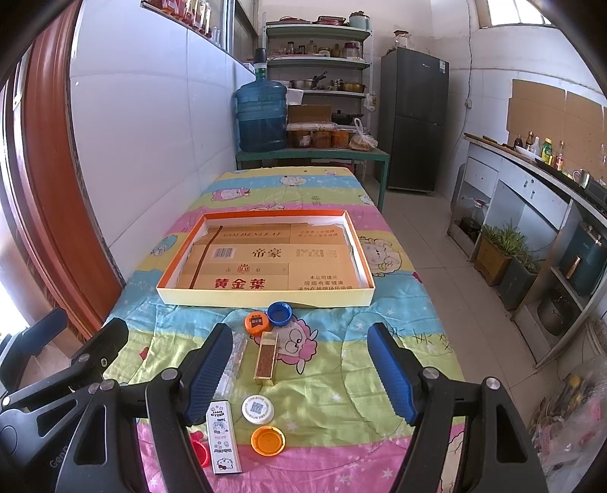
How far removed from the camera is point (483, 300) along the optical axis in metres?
0.95

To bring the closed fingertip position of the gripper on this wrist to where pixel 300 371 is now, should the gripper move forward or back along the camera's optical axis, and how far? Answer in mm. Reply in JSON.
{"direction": "forward", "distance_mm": 103}

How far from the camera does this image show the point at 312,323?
28.1 cm

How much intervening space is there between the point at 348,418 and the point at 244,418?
0.10 m

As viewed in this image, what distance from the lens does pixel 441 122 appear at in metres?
1.62

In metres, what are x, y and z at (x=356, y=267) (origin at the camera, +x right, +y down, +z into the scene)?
(0.089, 0.004, 0.367)

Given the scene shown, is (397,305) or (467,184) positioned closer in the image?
(397,305)

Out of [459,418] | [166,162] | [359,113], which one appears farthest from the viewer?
[359,113]

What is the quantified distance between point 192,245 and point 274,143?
914mm

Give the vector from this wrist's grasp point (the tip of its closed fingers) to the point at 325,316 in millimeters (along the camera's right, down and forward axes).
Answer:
(30, 29, 161)

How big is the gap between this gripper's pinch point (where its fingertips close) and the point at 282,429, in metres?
0.13

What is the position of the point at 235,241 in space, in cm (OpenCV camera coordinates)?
(-12.2, -4.3, 41.7)

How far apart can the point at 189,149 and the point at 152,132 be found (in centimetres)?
20.2

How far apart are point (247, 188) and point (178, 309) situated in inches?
18.84

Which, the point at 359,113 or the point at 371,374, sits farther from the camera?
the point at 359,113

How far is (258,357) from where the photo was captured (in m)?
0.23

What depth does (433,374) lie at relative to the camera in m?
0.07

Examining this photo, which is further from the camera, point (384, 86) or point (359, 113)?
point (359, 113)

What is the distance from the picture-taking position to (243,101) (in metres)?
0.94

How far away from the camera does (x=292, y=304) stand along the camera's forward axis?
0.30 m

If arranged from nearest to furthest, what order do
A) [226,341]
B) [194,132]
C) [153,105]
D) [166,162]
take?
[226,341]
[153,105]
[166,162]
[194,132]

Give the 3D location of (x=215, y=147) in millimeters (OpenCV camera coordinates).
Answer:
(-332, -456, 779)

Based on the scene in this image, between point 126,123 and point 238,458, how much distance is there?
1.743 ft

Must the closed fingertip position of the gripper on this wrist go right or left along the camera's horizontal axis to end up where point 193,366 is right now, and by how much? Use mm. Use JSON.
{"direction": "left", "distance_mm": 43}

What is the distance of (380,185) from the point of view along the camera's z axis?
1.21 metres

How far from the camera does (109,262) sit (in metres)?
0.29

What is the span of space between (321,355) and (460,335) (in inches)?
35.76
